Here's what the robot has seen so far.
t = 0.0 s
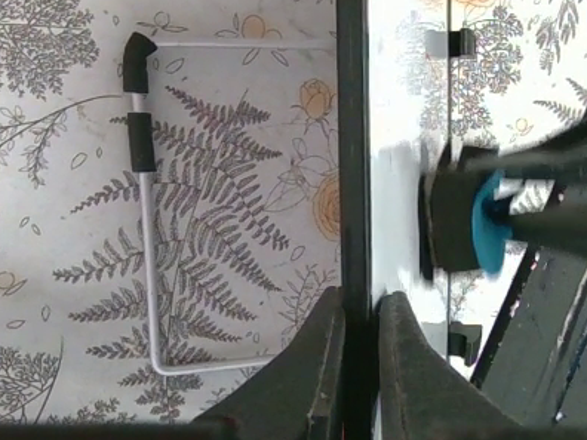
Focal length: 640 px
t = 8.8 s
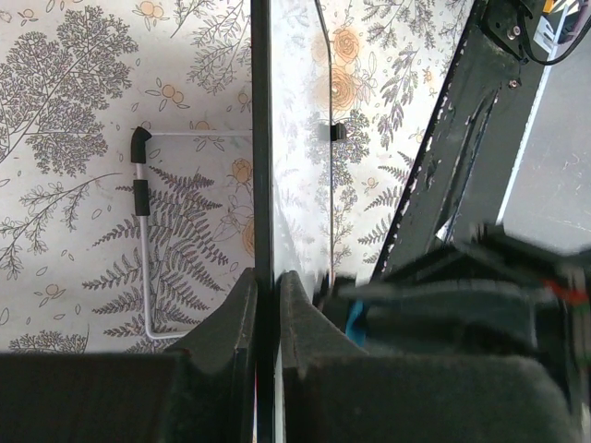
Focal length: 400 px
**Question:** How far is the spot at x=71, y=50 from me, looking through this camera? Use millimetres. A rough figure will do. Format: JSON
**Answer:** {"answer_mm": 262}

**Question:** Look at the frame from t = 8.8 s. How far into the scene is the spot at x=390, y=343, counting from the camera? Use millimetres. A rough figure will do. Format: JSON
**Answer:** {"answer_mm": 229}

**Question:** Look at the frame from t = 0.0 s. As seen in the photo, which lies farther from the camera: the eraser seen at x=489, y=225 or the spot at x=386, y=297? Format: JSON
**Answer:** {"answer": "eraser seen at x=489, y=225"}

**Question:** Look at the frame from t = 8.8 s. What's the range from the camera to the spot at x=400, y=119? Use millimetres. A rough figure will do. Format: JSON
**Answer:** {"answer_mm": 386}

